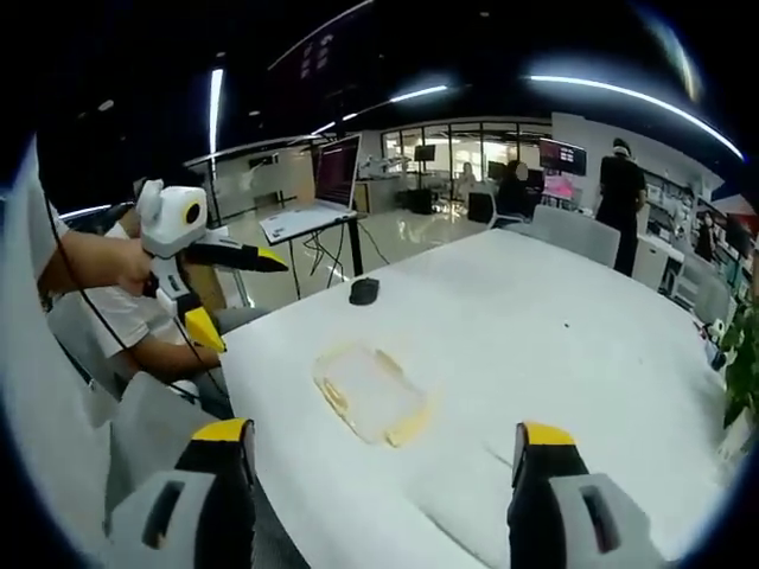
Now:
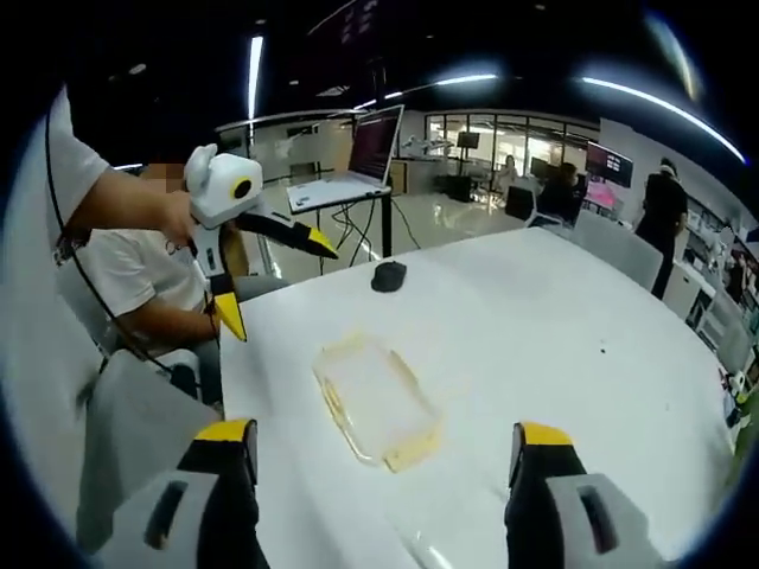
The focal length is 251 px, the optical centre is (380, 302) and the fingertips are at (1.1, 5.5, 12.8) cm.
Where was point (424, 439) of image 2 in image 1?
[416, 417]
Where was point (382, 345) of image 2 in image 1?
[367, 347]
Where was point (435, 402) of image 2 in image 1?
[422, 387]
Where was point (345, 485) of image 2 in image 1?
[354, 464]
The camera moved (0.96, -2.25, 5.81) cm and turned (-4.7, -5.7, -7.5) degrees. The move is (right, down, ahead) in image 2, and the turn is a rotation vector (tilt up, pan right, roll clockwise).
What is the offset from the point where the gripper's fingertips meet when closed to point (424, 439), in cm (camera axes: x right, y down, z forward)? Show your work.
In image 1: (416, 417)
Lens distortion: too large to triangulate
Depth by eye ≈ 24.9 cm
Right of the camera ≈ 4.9 cm
Down from the camera ≈ 15.4 cm
From the fingertips = (right, down, depth) − fingertips = (4.9, 15.4, 24.9) − (1.1, 5.5, 12.8) = (3.8, 9.9, 12.1) cm
Between the fingers? no
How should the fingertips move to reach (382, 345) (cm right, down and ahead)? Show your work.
In image 1: (367, 347)
Lens distortion: small
Corrected for the turn = (367, 347) rotated by (4.7, 5.7, 7.5) degrees = (388, 326)
Shift in y = 326 − 345 = -19 px
Pixels from centre = 326 − 302 = 24 px
Depth = (focal length × move down − pixels from centre × move ahead) / shift = (251 × (-2.25) − 24 × 5.81) / (-19) = (-564.75 − 139.44) / (-19) = -704.19 / (-19) = 37.1 cm
Right of the camera = (x − centre x) × depth / focal length = (382 − 380) × 37.1 / 251 = 0.3 cm
Down from the camera = (y − centre y) × depth / focal length = (345 − 302) × 37.1 / 251 = 6.4 cm
From the fingertips = (right, down, depth) − fingertips = (0.3, 6.4, 37.1) − (1.1, 5.5, 12.8) = (-0.8, 0.9, 24.3) cm
Between the fingers? no
